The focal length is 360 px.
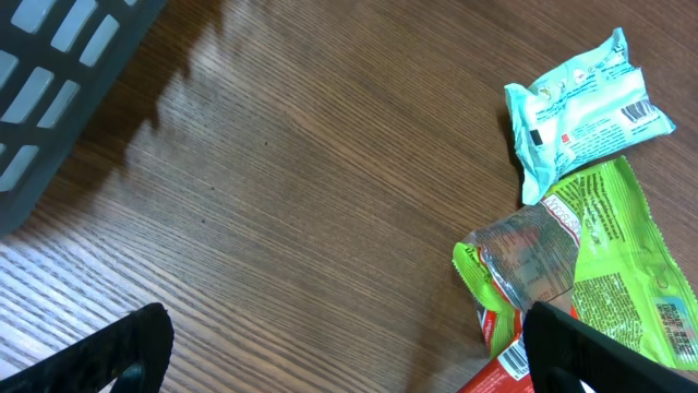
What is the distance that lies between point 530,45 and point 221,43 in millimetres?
218

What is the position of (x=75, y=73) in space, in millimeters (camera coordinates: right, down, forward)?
(-134, -61, 171)

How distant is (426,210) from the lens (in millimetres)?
250

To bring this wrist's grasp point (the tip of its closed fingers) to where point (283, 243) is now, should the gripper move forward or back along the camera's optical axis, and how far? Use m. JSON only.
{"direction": "forward", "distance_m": 0.142}

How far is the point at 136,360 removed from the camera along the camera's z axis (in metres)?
0.08

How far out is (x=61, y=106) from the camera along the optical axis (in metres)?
0.17

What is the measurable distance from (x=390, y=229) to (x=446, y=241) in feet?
0.14

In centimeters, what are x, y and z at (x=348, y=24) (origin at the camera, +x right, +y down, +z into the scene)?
(-0.1, -11.8, 24.1)

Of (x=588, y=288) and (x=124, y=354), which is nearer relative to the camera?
(x=124, y=354)

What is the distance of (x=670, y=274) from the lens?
8.99 inches

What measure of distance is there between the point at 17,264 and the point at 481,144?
0.31 meters

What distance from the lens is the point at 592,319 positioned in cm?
23.3

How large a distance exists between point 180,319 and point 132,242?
58 mm

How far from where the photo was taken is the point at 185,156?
229mm

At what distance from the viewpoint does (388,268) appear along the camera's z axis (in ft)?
0.81

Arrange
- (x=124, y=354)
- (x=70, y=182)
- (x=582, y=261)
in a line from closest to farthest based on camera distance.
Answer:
(x=124, y=354), (x=70, y=182), (x=582, y=261)

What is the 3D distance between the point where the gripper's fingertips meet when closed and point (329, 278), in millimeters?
149

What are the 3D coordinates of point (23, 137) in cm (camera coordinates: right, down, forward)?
(-14.9, -2.8, 15.9)

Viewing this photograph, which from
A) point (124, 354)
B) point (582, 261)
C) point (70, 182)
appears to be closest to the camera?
point (124, 354)

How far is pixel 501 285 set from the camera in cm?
21.1

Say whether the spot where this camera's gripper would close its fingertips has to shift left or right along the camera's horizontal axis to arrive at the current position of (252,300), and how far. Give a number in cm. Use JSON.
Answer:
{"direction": "left", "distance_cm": 6.4}

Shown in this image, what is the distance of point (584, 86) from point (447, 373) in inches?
8.61

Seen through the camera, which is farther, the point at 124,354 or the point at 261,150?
the point at 261,150

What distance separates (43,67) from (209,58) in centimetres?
9.8

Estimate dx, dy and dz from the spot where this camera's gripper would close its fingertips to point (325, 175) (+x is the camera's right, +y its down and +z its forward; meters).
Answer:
(-0.016, -0.049, 0.145)

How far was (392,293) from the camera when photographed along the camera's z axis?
248 mm

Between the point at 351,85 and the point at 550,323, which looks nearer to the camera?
the point at 550,323
